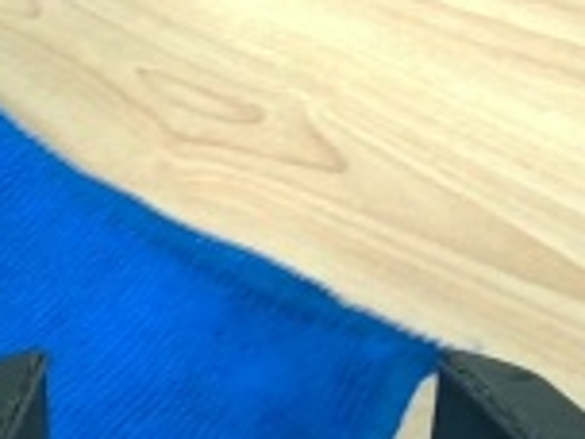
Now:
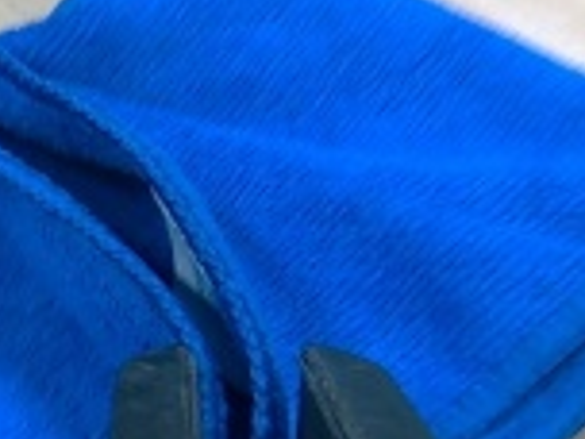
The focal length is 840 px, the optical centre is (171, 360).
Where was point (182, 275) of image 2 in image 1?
out of view
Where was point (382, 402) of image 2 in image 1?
on the gripper
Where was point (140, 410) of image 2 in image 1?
on the gripper
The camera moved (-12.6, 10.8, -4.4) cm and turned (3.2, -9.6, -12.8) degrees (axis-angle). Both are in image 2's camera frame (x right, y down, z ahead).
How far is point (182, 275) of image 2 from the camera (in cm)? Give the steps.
In image 1: out of view, so can't triangulate
Depth ≈ 13.8 cm
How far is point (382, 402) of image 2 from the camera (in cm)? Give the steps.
In image 1: it moves with the camera, so can't triangulate
Depth ≈ 8.6 cm
